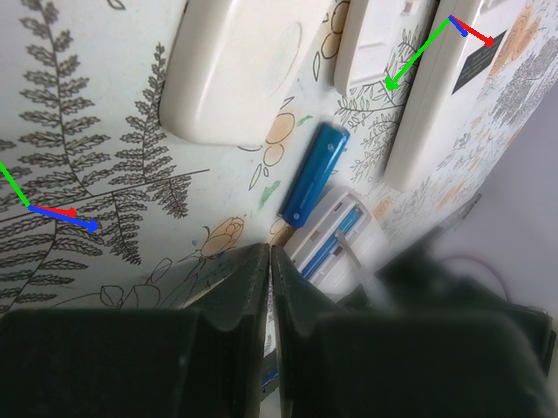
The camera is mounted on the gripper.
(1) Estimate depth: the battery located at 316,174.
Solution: 13.0 cm
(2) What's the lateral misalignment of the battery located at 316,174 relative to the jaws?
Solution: 1.8 cm right
